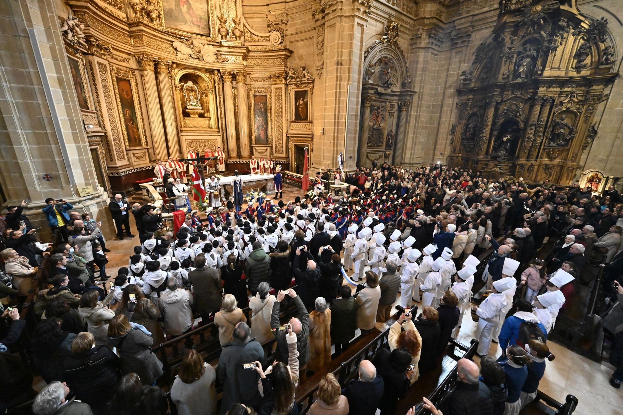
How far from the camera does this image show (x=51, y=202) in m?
6.24

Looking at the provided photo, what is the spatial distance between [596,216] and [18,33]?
15.4 metres

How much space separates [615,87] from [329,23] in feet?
43.8

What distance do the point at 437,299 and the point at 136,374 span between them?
199 inches

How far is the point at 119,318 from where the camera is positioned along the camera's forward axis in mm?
2535

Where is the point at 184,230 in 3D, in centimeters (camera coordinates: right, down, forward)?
(-288, 51, 584)

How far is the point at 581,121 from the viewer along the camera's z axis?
12.6 metres

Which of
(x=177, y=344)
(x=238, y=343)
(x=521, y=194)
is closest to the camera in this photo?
(x=238, y=343)

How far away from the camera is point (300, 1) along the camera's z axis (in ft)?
46.0

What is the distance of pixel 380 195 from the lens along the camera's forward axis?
36.4 ft

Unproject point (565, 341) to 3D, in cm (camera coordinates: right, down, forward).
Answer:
(442, 233, 449)

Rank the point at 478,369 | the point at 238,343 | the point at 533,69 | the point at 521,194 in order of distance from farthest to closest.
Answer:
1. the point at 533,69
2. the point at 521,194
3. the point at 238,343
4. the point at 478,369

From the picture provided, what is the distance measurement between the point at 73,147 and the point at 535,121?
19800mm

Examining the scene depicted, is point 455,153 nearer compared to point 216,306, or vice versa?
point 216,306

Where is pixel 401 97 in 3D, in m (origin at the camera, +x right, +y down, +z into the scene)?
(5.80, -7.10, 16.69)

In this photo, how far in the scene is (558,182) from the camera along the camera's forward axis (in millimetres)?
13586

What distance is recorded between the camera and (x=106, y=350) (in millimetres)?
2438

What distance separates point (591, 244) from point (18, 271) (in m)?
11.1

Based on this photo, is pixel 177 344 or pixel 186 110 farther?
pixel 186 110

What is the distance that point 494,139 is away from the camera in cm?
1524

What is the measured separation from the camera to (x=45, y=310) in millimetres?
3062

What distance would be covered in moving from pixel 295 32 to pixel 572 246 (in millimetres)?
15553

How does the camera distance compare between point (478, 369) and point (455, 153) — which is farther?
point (455, 153)
